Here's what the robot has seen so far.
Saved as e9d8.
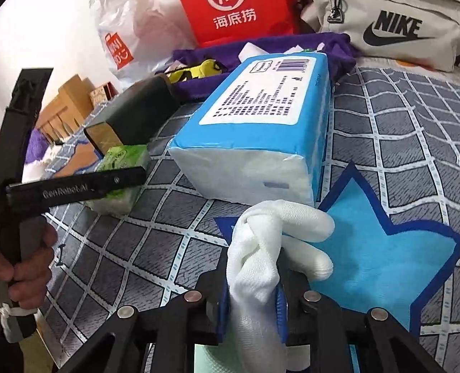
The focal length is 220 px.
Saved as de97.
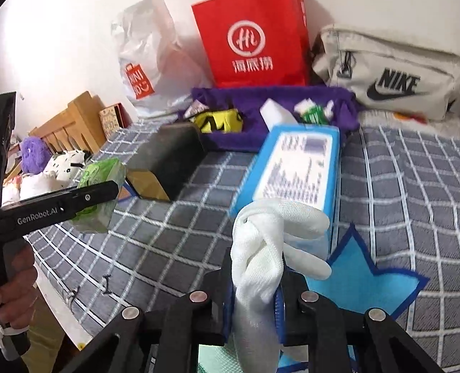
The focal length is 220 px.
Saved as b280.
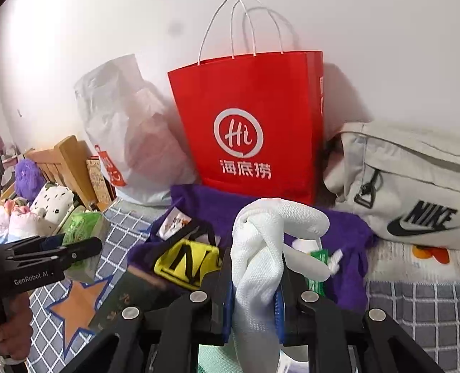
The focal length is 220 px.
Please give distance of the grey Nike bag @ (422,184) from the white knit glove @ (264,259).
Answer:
0.290 meters.
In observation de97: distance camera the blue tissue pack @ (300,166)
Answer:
0.214 meters.
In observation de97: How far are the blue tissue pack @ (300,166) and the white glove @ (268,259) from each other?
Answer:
0.148 meters.
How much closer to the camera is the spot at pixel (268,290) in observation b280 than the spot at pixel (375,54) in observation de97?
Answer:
0.221 meters.
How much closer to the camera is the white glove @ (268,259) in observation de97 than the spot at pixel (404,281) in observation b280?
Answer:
0.140 meters.
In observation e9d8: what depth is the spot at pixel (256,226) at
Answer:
0.094 meters.
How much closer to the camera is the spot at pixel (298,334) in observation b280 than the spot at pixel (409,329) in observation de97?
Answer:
0.050 meters.
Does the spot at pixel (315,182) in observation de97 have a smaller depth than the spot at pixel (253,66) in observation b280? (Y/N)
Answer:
Y.
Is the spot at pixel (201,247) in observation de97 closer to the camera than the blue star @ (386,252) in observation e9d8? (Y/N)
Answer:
N.
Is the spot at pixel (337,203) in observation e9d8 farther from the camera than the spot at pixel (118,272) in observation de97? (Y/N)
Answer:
N.
